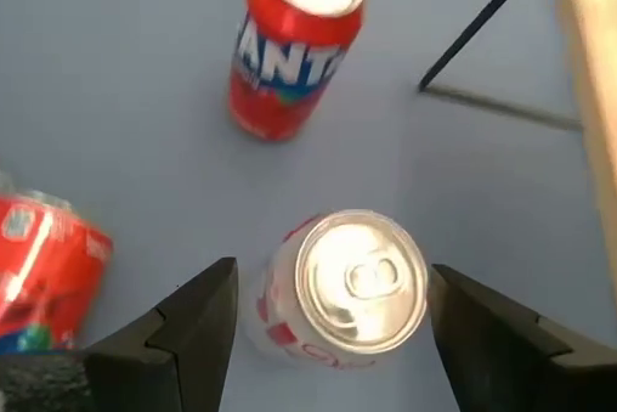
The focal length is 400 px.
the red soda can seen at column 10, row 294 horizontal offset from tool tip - Left: 13 cm.
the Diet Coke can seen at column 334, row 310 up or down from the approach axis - Down.
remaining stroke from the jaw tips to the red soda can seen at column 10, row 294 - 5 cm.
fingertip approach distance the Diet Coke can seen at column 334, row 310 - 2 cm.
